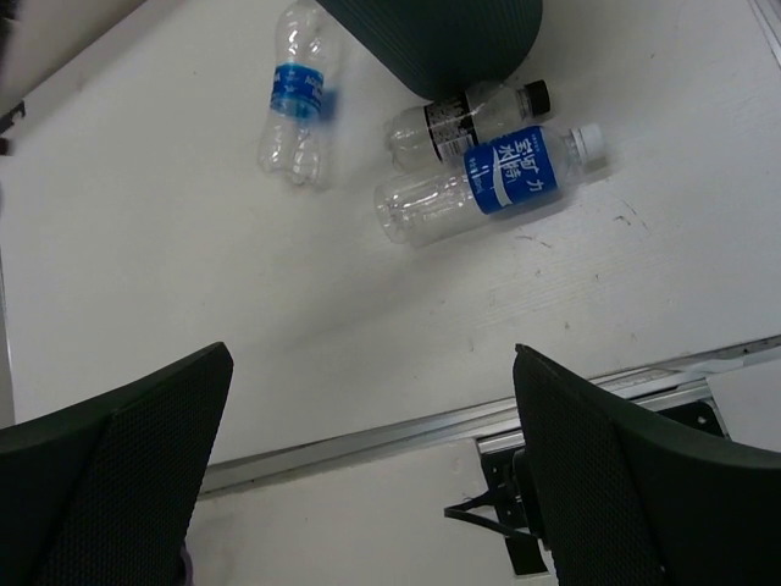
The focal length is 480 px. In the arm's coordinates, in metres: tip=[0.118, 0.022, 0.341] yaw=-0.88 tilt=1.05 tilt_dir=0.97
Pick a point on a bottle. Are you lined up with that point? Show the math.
Bottle: pixel (427, 206)
Where the gripper would land if it went straight down: (537, 351)
Offset right in the image ≈ -0.109 m
Offset up in the image ≈ 0.151 m
Image right, in the arm's axes = (cos(yaw), sin(yaw)) = (cos(-0.88), sin(-0.88)) = (0.637, -0.771)
Image up, in the arm's axes = (-sin(yaw), cos(yaw)) = (0.771, 0.637)
Move = offset right × image right + offset up × image up = -0.109 × (0.637, -0.771) + 0.151 × (0.771, 0.637) = (0.047, 0.180) m
Goal = tip + move = (0.118, 0.022) + (0.047, 0.180) = (0.165, 0.202) m
Distance to move = √(0.047² + 0.180²) = 0.186 m
Lined up (within 0.02 m)? 0.186 ≥ 0.02, so no
